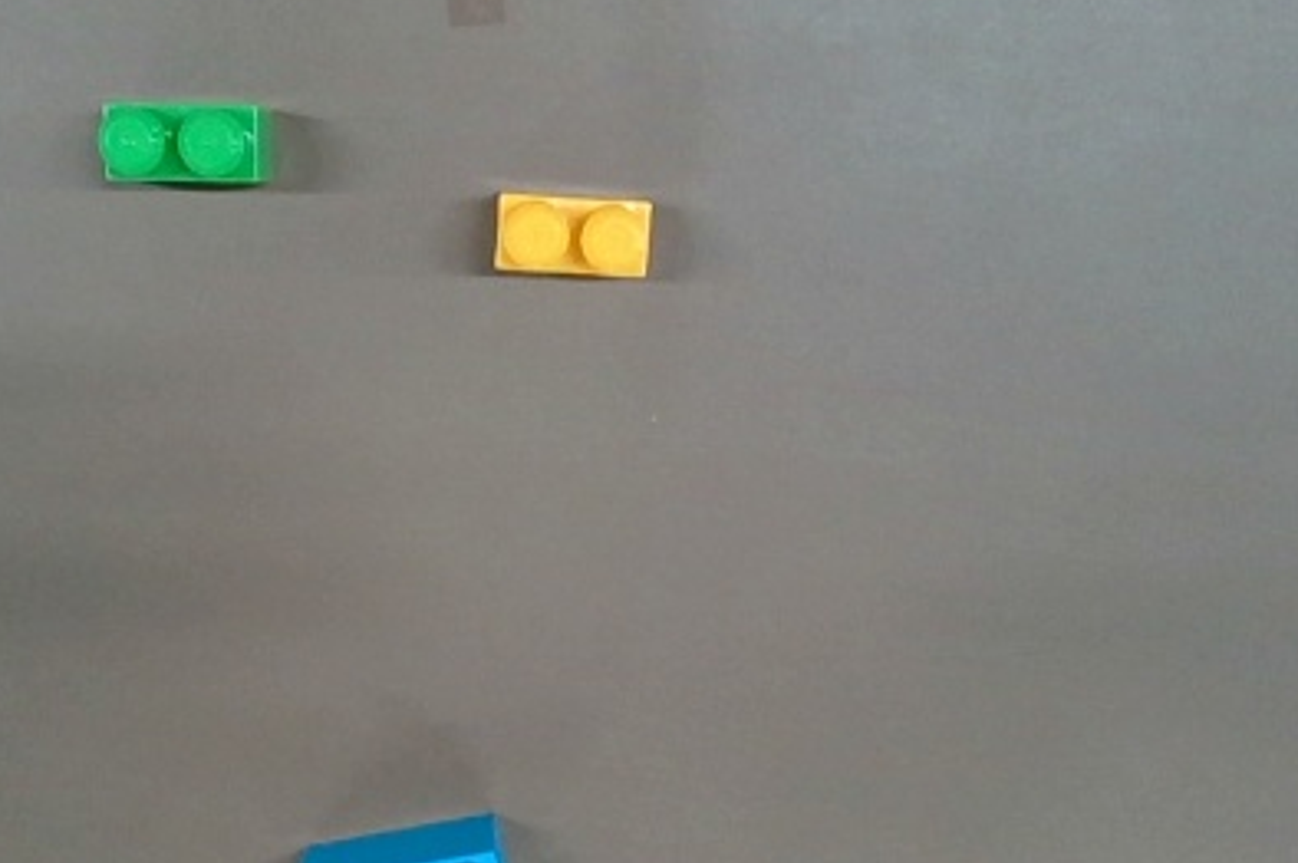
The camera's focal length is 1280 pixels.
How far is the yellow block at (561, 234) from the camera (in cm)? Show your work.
Physical size ≈ 6.2 cm
Edge pixels: (496, 232), (651, 239)
Size in pixels = √((651 − 496)² + (239 − 232)²) = 155 px
Distance = focal length × physical size ÷ size in pixels = 1280 × 6.2 ÷ 155 = 51.2 cm
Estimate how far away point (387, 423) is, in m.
0.577
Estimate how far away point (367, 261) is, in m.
0.563
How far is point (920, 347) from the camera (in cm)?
56.8
